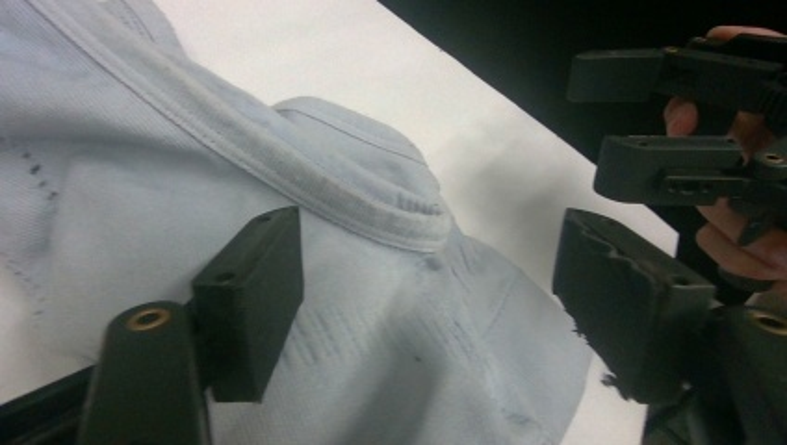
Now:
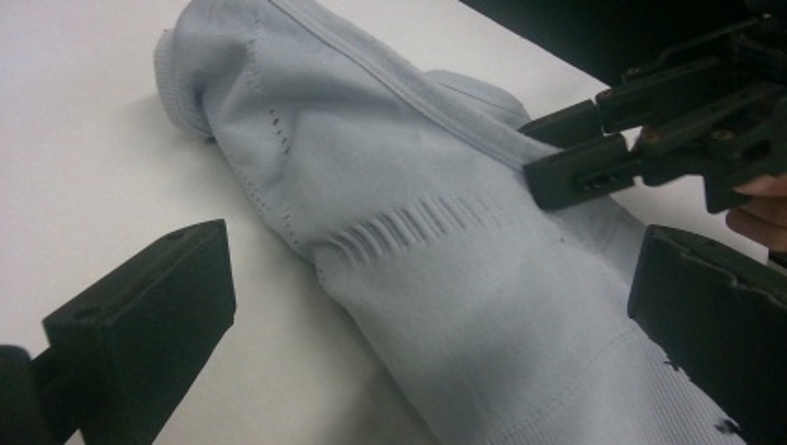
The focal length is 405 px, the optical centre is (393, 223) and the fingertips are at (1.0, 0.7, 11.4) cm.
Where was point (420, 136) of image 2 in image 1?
[246, 200]
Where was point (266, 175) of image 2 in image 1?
[23, 243]
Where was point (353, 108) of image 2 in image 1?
[150, 157]
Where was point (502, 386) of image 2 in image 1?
out of view
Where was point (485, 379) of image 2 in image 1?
out of view
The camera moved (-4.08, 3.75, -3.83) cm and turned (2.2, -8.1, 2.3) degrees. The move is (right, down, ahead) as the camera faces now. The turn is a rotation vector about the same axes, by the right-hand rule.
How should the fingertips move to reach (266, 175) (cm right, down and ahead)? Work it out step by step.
Same point in image 1: (23, 243)
Lens distortion: small
With the camera's turn undone = (23, 243) rotated by (-2.2, 8.1, -2.3) degrees = (117, 268)
Parallax in x = 117 - 266 = -149 px
Pixels from centre = 117 - 393 = -276 px
Depth = (focal length * move right - pixels from centre * move ahead) / parallax = (405 * (-4.08) - (-276) * (-3.83)) / (-149) = (-1652.4 - 1057.08) / (-149) = -2709.48 / (-149) = 18.2 cm
Right of the camera = (x - centre x) * depth / focal length = (266 - 393) * 18.2 / 405 = -5.7 cm
Down from the camera = (y - centre y) * depth / focal length = (175 - 223) * 18.2 / 405 = -2.2 cm
Offset = (right, down, depth) - fingertips = (-5.7, -2.2, 18.2) - (1.0, 0.7, 11.4) = (-6.7, -2.9, 6.8) cm
Would the fingertips close on that exact spot? no
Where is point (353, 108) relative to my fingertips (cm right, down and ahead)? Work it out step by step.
Same point in image 1: (150, 157)
Lens distortion: small
With the camera's turn undone = (150, 157) rotated by (-2.2, 8.1, -2.3) degrees = (221, 185)
Parallax in x = 221 - 353 = -132 px
Pixels from centre = 221 - 393 = -172 px
Depth = (focal length * move right - pixels from centre * move ahead) / parallax = (405 * (-4.08) - (-172) * (-3.83)) / (-132) = (-1652.4 - 658.76) / (-132) = -2311.16 / (-132) = 17.5 cm
Right of the camera = (x - centre x) * depth / focal length = (353 - 393) * 17.5 / 405 = -1.7 cm
Down from the camera = (y - centre y) * depth / focal length = (108 - 223) * 17.5 / 405 = -5.0 cm
Offset = (right, down, depth) - fingertips = (-1.7, -5.0, 17.5) - (1.0, 0.7, 11.4) = (-2.7, -5.7, 6.1) cm
Would the fingertips close on that exact spot? no
